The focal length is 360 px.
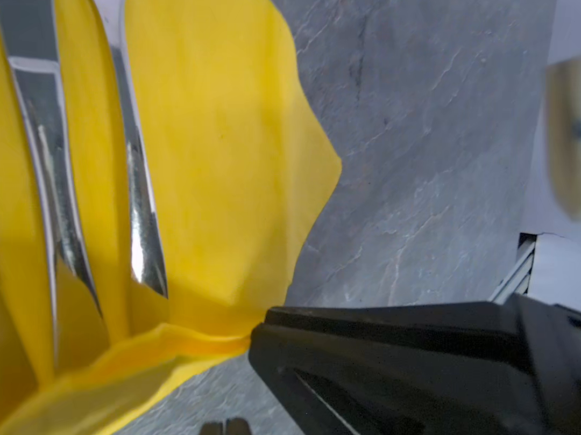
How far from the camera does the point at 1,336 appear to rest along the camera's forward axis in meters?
0.081

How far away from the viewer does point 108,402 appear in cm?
10.7

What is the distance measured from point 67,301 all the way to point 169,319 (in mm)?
37

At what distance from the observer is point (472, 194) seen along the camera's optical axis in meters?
0.347

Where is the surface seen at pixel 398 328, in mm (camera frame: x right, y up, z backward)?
(34, -34, -127)

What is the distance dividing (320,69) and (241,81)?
0.164 feet

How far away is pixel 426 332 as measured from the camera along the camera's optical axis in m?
0.125

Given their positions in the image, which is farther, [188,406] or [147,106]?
[188,406]

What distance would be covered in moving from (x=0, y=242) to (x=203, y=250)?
2.53 inches

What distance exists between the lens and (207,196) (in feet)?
0.412

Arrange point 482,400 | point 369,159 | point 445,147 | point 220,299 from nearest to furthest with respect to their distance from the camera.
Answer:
point 482,400
point 220,299
point 369,159
point 445,147

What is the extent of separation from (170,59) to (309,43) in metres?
0.071

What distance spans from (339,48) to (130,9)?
0.104 m

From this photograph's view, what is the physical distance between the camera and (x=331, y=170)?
0.185 m

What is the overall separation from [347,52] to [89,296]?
0.494 feet

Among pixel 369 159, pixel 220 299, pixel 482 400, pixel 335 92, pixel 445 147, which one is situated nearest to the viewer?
pixel 482 400

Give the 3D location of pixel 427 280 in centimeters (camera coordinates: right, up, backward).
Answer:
(10.1, -4.6, -30.4)

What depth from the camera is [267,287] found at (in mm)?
155

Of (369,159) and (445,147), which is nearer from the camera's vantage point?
(369,159)

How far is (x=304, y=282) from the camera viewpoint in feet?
0.606

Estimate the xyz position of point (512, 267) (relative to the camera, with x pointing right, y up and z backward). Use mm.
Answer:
(262, -59, -505)

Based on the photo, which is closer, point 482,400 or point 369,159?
point 482,400

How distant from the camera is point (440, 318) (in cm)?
12.8
